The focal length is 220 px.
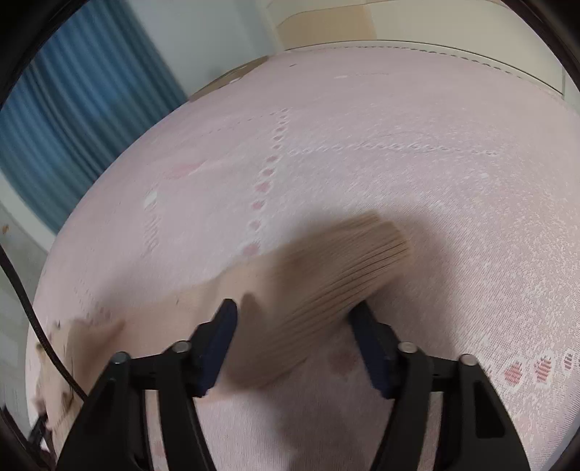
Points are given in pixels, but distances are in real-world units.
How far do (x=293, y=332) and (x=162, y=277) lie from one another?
133 millimetres

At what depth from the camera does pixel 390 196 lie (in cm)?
13.8

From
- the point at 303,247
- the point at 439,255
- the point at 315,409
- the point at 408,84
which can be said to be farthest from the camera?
the point at 408,84

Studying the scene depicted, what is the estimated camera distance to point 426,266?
0.340 feet

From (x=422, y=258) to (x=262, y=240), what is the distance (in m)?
0.101

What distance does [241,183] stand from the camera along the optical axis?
20.4cm

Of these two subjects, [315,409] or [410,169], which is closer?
[315,409]

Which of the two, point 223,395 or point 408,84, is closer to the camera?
point 223,395

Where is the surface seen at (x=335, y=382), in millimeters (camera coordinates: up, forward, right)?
(-63, 88, 19)

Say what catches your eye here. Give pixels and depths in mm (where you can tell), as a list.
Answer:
- bed cover (453, 217): 112 mm
- black cable (37, 328)

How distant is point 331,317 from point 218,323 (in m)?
0.051

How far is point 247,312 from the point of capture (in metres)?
0.122

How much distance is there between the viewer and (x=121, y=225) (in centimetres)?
27.5

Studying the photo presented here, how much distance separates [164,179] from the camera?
0.299 m

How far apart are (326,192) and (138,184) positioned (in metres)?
0.394

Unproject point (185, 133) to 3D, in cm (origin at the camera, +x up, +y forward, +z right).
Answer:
(26.5, 43.0, -25.5)

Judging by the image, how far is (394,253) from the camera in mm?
105

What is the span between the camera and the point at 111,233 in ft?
0.932
